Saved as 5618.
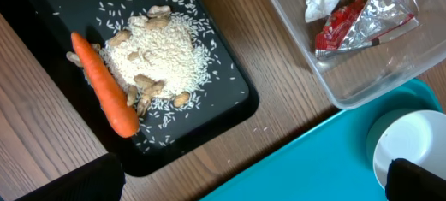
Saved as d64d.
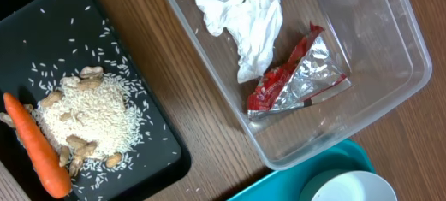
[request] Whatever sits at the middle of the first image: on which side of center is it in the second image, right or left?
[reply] left
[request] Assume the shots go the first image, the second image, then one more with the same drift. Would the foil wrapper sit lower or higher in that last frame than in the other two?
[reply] lower
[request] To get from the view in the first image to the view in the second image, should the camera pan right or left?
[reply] right
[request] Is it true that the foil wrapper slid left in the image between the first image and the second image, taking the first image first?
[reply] yes
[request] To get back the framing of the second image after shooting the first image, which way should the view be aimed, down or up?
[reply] up
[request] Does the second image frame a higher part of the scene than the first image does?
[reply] yes
